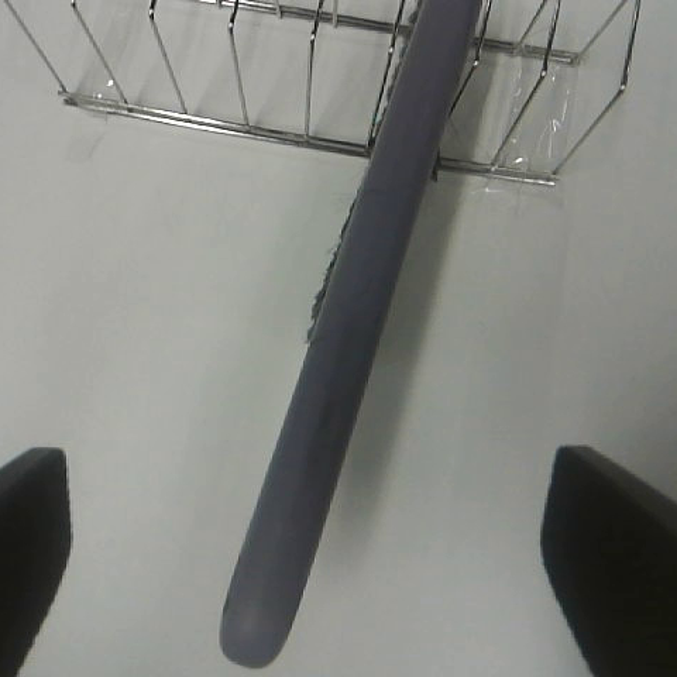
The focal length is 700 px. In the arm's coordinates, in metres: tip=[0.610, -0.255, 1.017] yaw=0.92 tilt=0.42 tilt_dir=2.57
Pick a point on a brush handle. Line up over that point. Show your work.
Brush handle: at (302, 473)
Spot straight below the gripper: (312, 415)
Gap right in the picture ~ -0.004 m
Gap up in the picture ~ -0.022 m
Picture right, in the arm's axes = (cos(yaw), sin(yaw)) = (cos(0.92), sin(0.92)) = (0.606, 0.796)
Picture up, in the arm's axes = (-sin(yaw), cos(yaw)) = (-0.796, 0.606)
Move = gap right * picture right + gap up * picture up = -0.004 * (0.606, 0.796) + (-0.022) * (-0.796, 0.606) = (0.015, -0.017) m
New position = tip + move = (0.610, -0.255) + (0.015, -0.017) = (0.625, -0.272) m
Distance to move = sqrt(0.015**2 + (-0.017)**2) = 0.023 m
Lined up before moving (within 0.02 m)? 0.023 >= 0.02, so no
